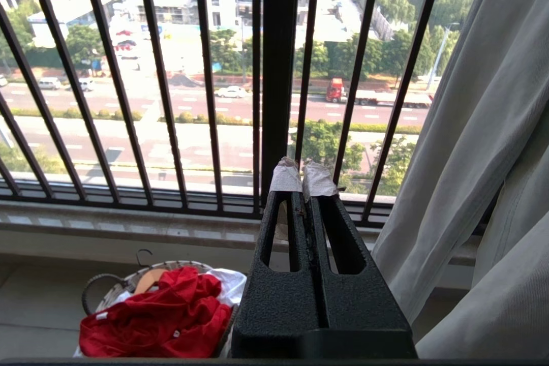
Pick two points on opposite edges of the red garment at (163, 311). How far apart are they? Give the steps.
Real size ≈ 27.1 cm
Opposite edges: (103, 311), (230, 312)
Apparent size = √((230 - 103)² + (312 - 311)²) = 127 px
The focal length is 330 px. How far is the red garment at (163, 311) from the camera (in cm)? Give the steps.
Depth = focal length × real size / apparent size = 330 × 27.1 / 127 = 70.4 cm
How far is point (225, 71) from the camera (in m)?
0.916
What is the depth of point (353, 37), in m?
0.812
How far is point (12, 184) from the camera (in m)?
1.261
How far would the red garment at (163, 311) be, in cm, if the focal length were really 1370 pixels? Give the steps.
Depth = focal length × real size / apparent size = 1370 × 27.1 / 127 = 292.3 cm
